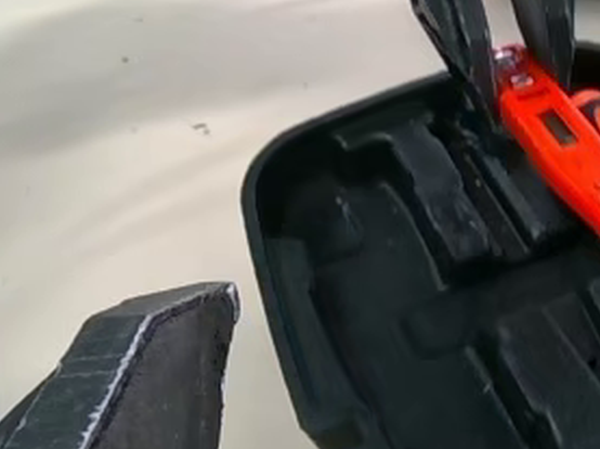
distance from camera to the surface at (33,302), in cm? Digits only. 29.5
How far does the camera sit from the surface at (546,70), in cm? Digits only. 25.9
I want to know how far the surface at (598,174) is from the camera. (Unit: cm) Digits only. 23.9
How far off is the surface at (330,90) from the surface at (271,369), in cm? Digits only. 12.3
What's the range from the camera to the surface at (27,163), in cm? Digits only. 33.8
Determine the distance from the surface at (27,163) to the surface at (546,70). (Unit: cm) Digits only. 19.2
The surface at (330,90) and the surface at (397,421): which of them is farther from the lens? surface at (330,90)
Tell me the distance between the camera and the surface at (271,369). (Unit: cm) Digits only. 26.0
